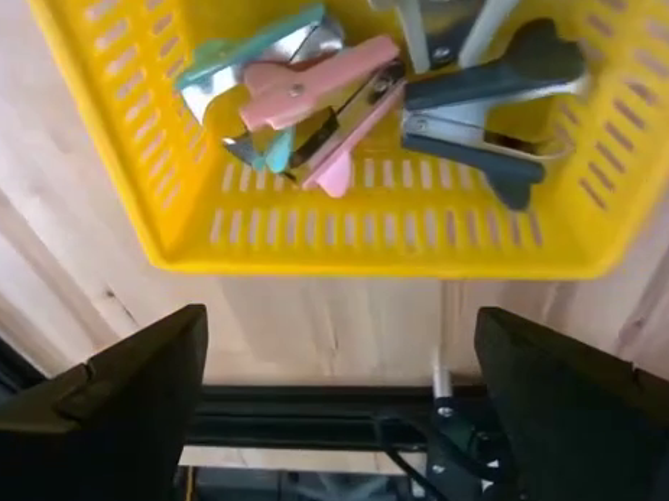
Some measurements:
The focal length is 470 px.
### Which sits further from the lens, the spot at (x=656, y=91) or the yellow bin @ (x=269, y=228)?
yellow bin @ (x=269, y=228)

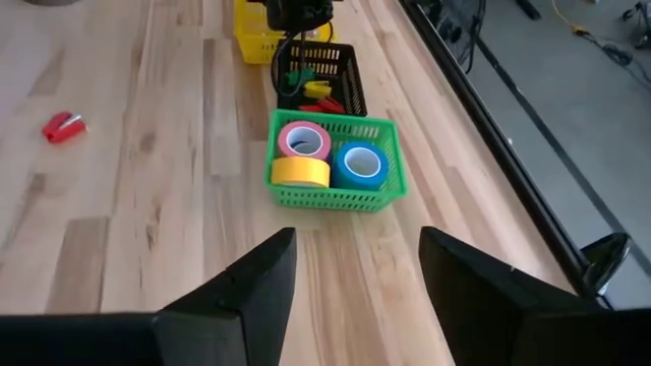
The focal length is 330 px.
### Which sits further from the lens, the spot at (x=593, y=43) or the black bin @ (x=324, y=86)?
spot at (x=593, y=43)

